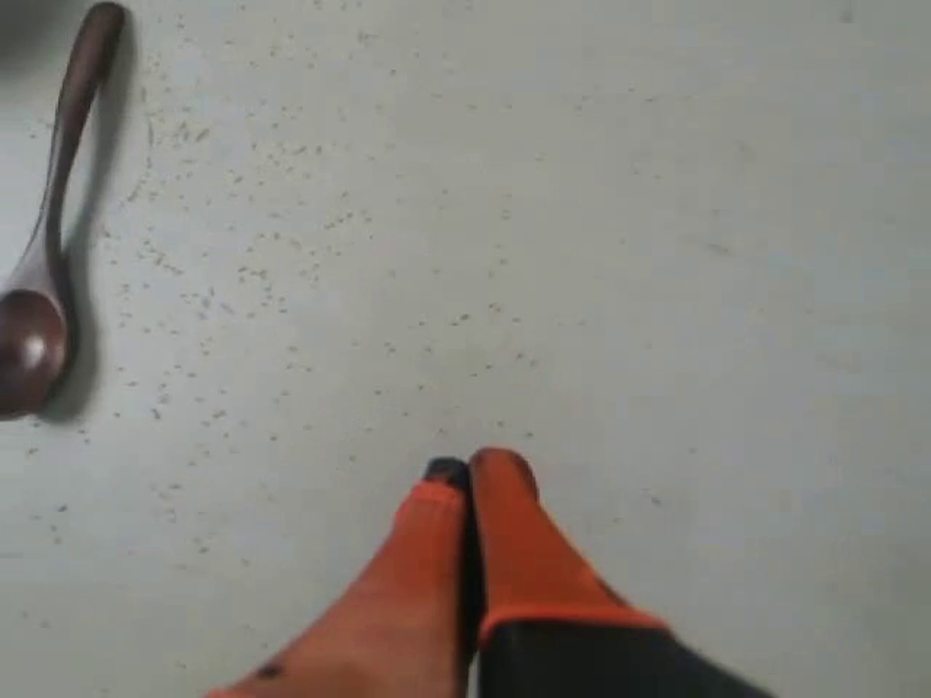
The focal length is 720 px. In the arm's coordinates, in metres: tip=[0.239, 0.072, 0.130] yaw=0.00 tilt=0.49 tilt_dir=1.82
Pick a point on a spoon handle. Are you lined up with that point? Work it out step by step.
Spoon handle: pixel (95, 44)
Where the gripper would land: (511, 456)
Offset right in the image ≈ -0.176 m
Offset up in the image ≈ 0.166 m
Image right, in the arm's axes = (cos(yaw), sin(yaw)) = (cos(0.00), sin(0.00)) = (1.000, 0.000)
Image up, in the arm's axes = (-sin(yaw), cos(yaw)) = (0.000, 1.000)
Move = offset right * image right + offset up * image up = -0.176 * (1.000, 0.000) + 0.166 * (0.000, 1.000) = (-0.176, 0.166) m
New position = tip + move = (0.239, 0.072) + (-0.176, 0.166) = (0.063, 0.238) m
Distance to move = sqrt((-0.176)^2 + 0.166^2) = 0.242 m
Lined up (within 0.02 m)? 0.242 >= 0.02, so no
